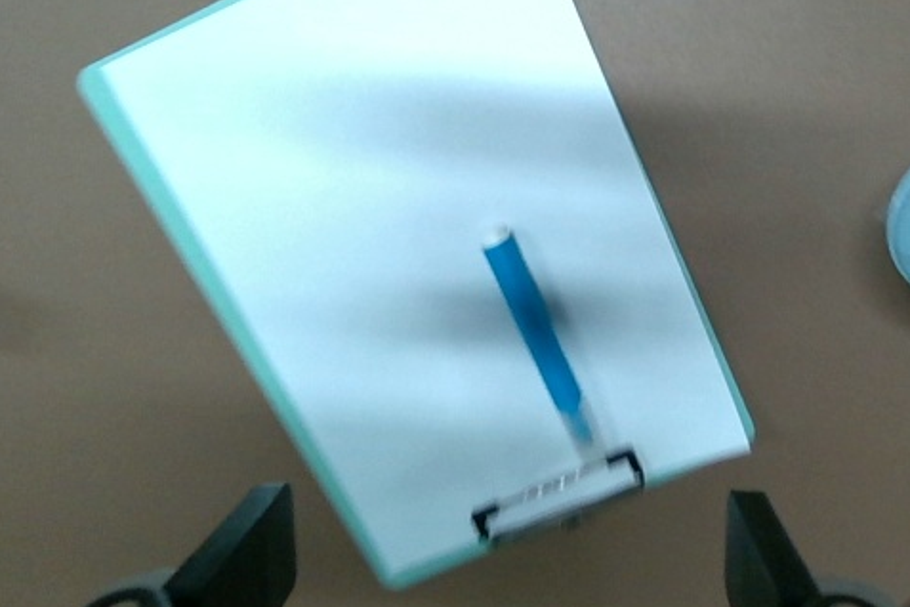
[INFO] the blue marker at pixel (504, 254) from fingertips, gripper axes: 1.7 centimetres left, 3.0 centimetres up, 19.6 centimetres forward
